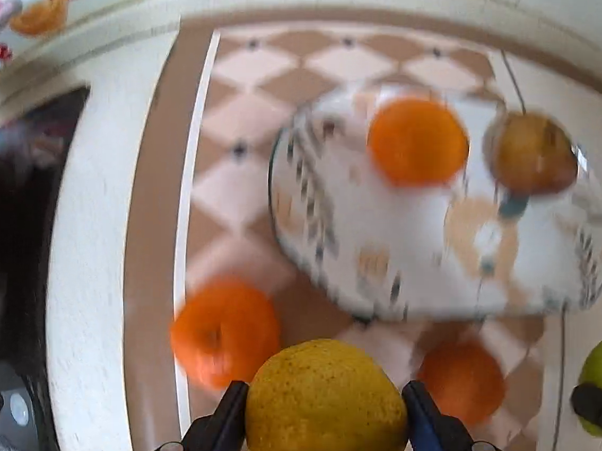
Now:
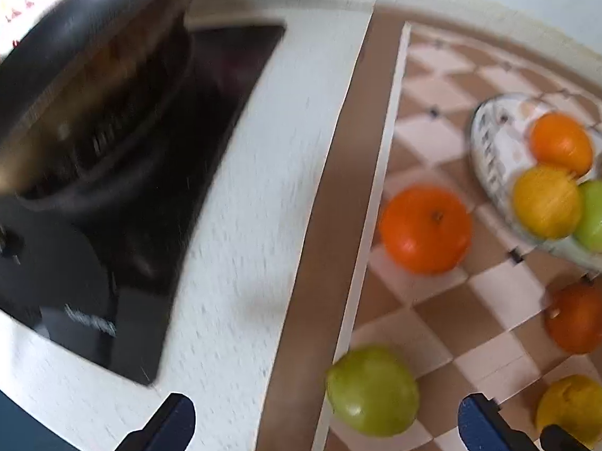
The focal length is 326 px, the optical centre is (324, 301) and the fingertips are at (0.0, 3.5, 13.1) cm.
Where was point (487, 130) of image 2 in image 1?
[301, 158]
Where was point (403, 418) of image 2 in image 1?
out of view
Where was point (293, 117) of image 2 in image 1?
[93, 210]
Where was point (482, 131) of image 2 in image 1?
[294, 162]
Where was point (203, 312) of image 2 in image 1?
[78, 440]
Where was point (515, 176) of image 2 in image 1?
[353, 207]
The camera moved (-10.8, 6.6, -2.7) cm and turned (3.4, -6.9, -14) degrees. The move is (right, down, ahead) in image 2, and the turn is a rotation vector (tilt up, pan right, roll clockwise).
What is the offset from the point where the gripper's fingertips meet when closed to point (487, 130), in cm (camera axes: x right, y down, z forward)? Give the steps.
Same point in image 1: (301, 158)
Lens distortion: too large to triangulate
Depth ≈ 22.8 cm
Right of the camera ≈ 14.1 cm
Down from the camera ≈ -14.7 cm
Offset = (right, down, depth) − fingertips = (14.1, -14.7, 22.8) − (0.0, 3.5, 13.1) = (14.1, -18.2, 9.7) cm
Would the fingertips close on that exact spot? no
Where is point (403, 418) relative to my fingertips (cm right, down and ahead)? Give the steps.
Same point in image 1: out of view, so can't triangulate
Depth ≈ 18.1 cm
Right of the camera ≈ 4.7 cm
Down from the camera ≈ 7.0 cm
Offset = (right, down, depth) − fingertips = (4.7, 7.0, 18.1) − (0.0, 3.5, 13.1) = (4.7, 3.5, 5.0) cm
Would the fingertips close on that exact spot? no
